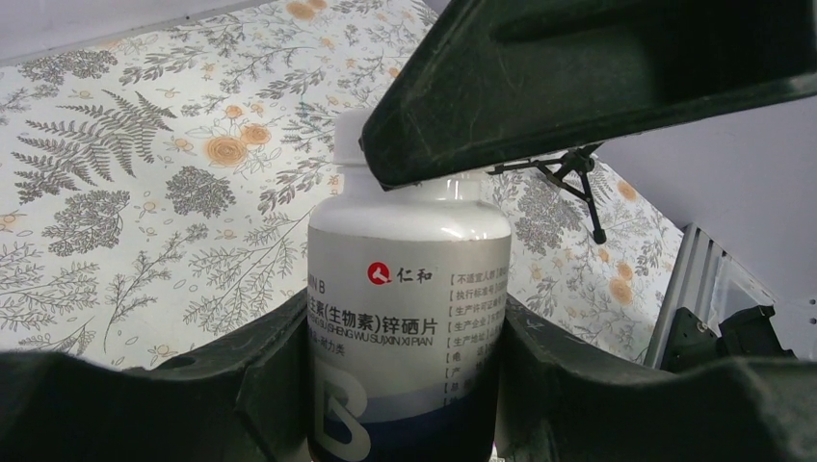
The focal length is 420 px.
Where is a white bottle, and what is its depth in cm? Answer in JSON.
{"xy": [408, 261], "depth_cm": 8.3}
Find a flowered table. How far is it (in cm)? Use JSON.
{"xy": [116, 192], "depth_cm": 37.2}
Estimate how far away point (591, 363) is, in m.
0.07
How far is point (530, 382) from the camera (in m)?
0.08
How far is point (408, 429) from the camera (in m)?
0.09
